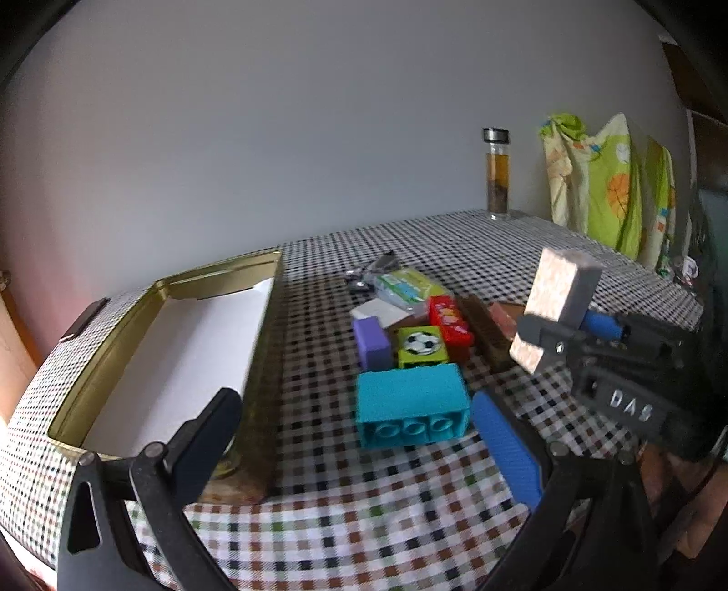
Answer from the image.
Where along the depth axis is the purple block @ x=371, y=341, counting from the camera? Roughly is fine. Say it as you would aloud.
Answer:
one hundred eighty-four millimetres
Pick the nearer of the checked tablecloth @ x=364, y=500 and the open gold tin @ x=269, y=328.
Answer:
the checked tablecloth
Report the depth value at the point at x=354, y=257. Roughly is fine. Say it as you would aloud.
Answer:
four hundred twenty-two millimetres
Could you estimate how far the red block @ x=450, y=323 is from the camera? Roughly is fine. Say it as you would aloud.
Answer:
two hundred one millimetres
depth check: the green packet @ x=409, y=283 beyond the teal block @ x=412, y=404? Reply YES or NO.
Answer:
YES
